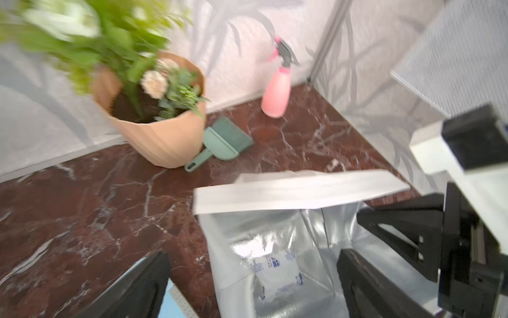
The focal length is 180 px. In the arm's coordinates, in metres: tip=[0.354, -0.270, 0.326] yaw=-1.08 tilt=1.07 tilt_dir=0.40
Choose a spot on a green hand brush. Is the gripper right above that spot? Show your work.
Green hand brush: at (226, 140)
Where the gripper would land: (227, 278)
Gap right in the image ≈ -0.029 m
Gap up in the image ≈ 0.316 m
Image right, in the arm's axes = (cos(yaw), sin(yaw)) = (cos(-1.08), sin(-1.08)) = (0.471, -0.882)
Image up, in the arm's axes = (-sin(yaw), cos(yaw)) = (0.882, 0.471)
Move = gap right * image right + gap up * image up = -0.029 * (0.471, -0.882) + 0.316 * (0.882, 0.471) = (0.265, 0.174) m
Goal = tip + move = (0.354, -0.270) + (0.265, 0.174) = (0.619, -0.096) m
Length of the move = sqrt(0.265^2 + 0.174^2) = 0.317 m
Lined up (within 0.02 m)? 0.317 >= 0.02, so no
